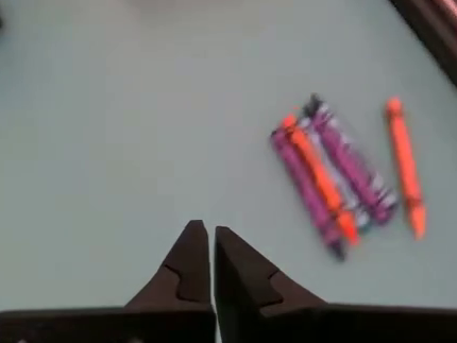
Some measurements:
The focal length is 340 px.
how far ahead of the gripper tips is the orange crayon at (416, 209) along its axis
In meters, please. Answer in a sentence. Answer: Projected onto the approach axis, the distance from the fingertips to the orange crayon at (416, 209) comes to 0.09 m.
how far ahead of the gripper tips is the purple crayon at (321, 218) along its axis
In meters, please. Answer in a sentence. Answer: Projected onto the approach axis, the distance from the fingertips to the purple crayon at (321, 218) comes to 0.09 m.
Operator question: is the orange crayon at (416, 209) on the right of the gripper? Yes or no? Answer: yes
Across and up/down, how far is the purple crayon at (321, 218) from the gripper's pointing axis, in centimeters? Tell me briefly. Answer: Move 7 cm right and 4 cm down.
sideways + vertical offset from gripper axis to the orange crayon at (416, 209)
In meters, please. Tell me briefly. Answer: The gripper should go 0.13 m right and 0.03 m down.
